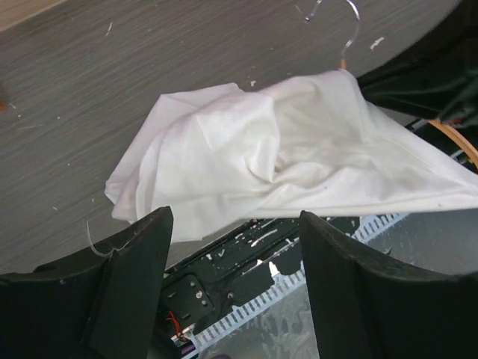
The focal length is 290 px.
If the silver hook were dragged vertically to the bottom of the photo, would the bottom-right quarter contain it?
yes
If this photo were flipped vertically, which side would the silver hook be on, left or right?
right
